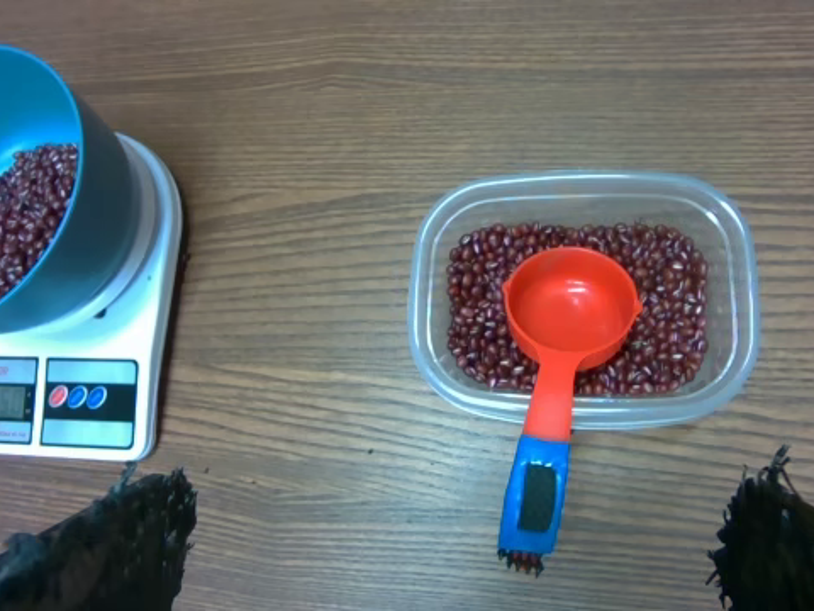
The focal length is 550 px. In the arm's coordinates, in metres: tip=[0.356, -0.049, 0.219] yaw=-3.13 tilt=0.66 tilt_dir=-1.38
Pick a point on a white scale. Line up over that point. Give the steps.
White scale: pixel (50, 387)
Where the gripper would land: (513, 459)
Error right in the image ≈ -0.304 m
Error up in the image ≈ 0.037 m
Image right, in the arm's axes = (cos(yaw), sin(yaw)) = (cos(-3.13), sin(-3.13)) = (-1.000, -0.012)
Image up, in the arm's axes = (-sin(yaw), cos(yaw)) = (0.012, -1.000)
Move = error right × image right + error up × image up = -0.304 × (-1.000, -0.012) + 0.037 × (0.012, -1.000) = (0.304, -0.033) m
New position = tip + move = (0.356, -0.049) + (0.304, -0.033) = (0.660, -0.082) m
Length of the move = √(0.304² + (-0.033)²) = 0.306 m
Lined up before the move (within 0.02 m)? 0.306 ≥ 0.02, so no
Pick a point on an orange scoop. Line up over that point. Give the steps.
Orange scoop: pixel (574, 306)
Where the gripper would land: (513, 459)
Error right in the image ≈ 0.031 m
Error up in the image ≈ 0.077 m
Image right, in the arm's axes = (cos(yaw), sin(yaw)) = (cos(-3.13), sin(-3.13)) = (-1.000, -0.012)
Image up, in the arm's axes = (-sin(yaw), cos(yaw)) = (0.012, -1.000)
Move = error right × image right + error up × image up = 0.031 × (-1.000, -0.012) + 0.077 × (0.012, -1.000) = (-0.030, -0.077) m
New position = tip + move = (0.356, -0.049) + (-0.030, -0.077) = (0.326, -0.126) m
Length of the move = √((-0.030)² + (-0.077)²) = 0.083 m
Lined up before the move (within 0.02 m)? 0.083 ≥ 0.02, so no
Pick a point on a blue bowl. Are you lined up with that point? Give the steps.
Blue bowl: pixel (4, 107)
Where the gripper would land: (513, 459)
Error right in the image ≈ -0.322 m
Error up in the image ≈ 0.210 m
Image right, in the arm's axes = (cos(yaw), sin(yaw)) = (cos(-3.13), sin(-3.13)) = (-1.000, -0.012)
Image up, in the arm's axes = (-sin(yaw), cos(yaw)) = (0.012, -1.000)
Move = error right × image right + error up × image up = -0.322 × (-1.000, -0.012) + 0.210 × (0.012, -1.000) = (0.325, -0.206) m
New position = tip + move = (0.356, -0.049) + (0.325, -0.206) = (0.681, -0.255) m
Length of the move = √(0.325² + (-0.206)²) = 0.385 m
Lined up (within 0.02 m)? 0.385 ≥ 0.02, so no
